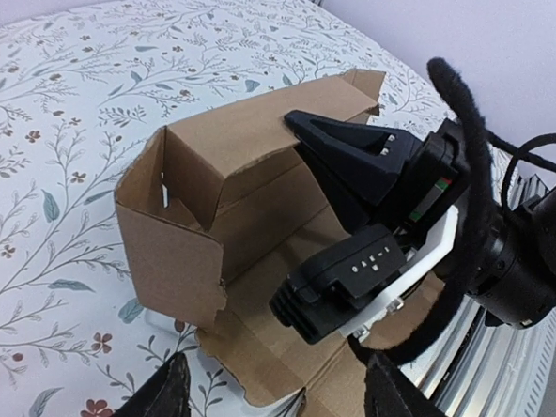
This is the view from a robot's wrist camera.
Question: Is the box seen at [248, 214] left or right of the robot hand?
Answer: Left, judging by the image.

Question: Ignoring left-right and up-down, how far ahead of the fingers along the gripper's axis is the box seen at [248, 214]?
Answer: 17.0 centimeters more.

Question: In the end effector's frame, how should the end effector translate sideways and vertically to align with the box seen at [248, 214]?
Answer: Go 2.5 centimeters left and 2.8 centimeters down.

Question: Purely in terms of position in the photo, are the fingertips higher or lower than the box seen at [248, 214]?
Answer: The fingertips are lower in the photo.

